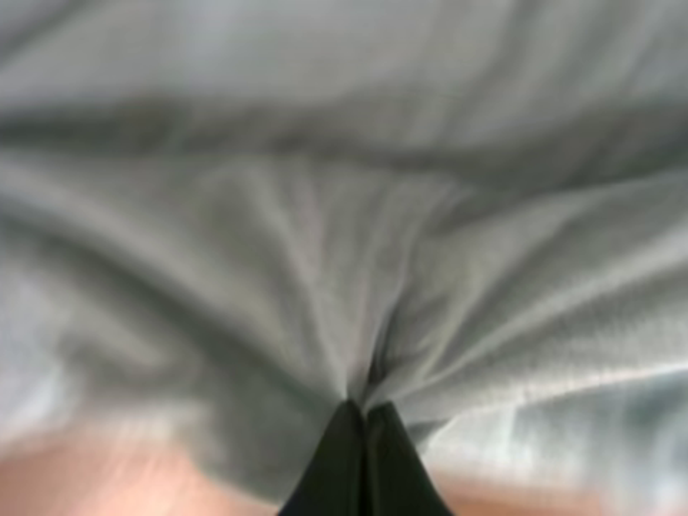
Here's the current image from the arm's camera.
From the viewpoint of this photo, pixel (252, 340) is 13.6 centimeters away.
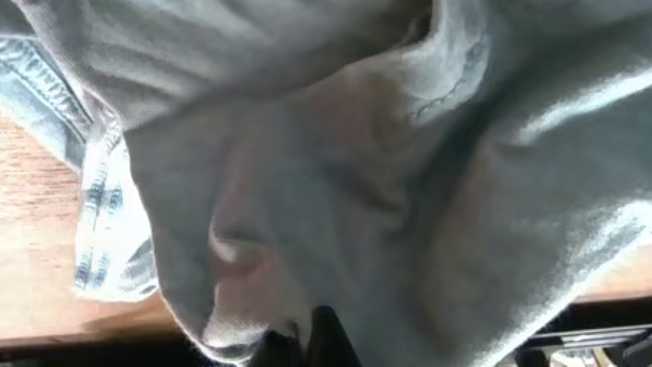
From the viewpoint of this photo, pixel (434, 108) is 14.1 centimeters away.
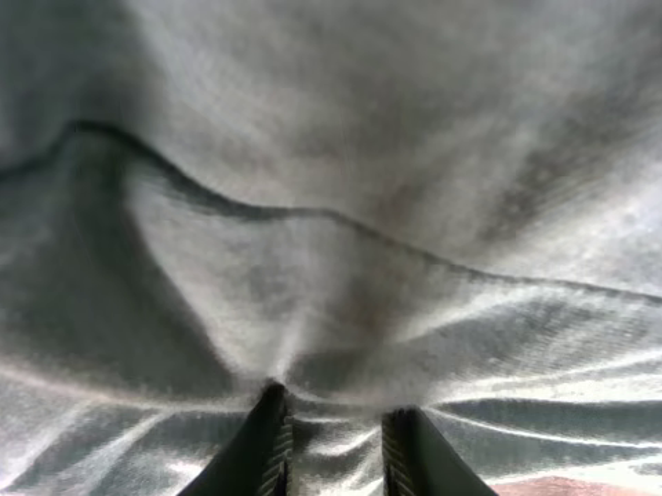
From the viewpoint of this photo, pixel (221, 404) is 8.5 centimeters away.
